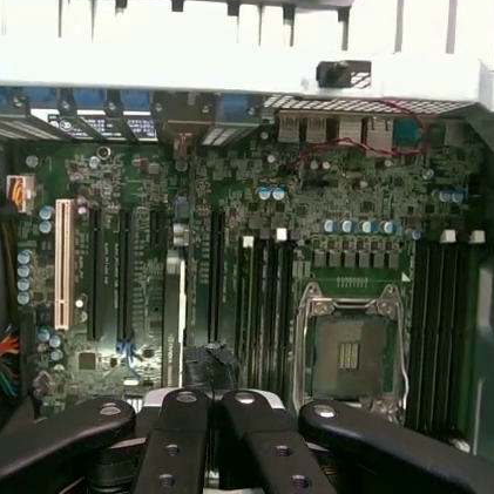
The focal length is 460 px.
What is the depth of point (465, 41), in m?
0.334
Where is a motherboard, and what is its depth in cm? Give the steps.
Location: (265, 250)
Edges: (18, 261), (418, 267)
Span in the image = sqrt((418 - 18)**2 + (267 - 261)**2) = 400 px
Actual span ~ 27.4 cm
Distance = focal length * actual span / span in the image = 460 * 27.4 / 400 = 31.5 cm
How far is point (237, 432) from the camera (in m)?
0.093
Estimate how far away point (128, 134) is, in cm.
26.7
